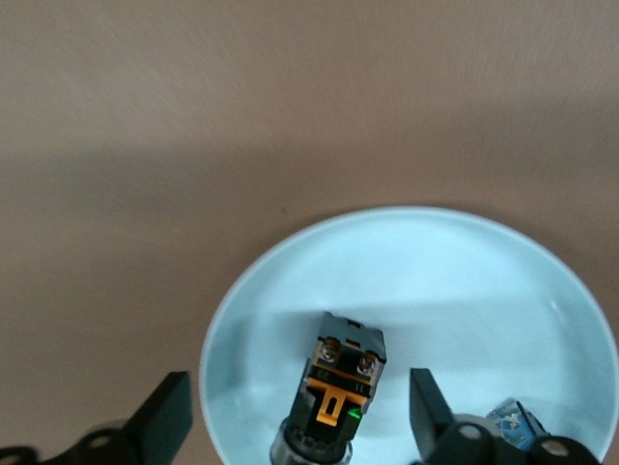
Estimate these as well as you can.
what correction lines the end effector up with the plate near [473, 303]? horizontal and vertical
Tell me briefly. Shift 0.076 m right and 0.026 m up.
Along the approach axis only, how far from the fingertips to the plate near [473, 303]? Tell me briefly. 0.023 m in the pointing direction.
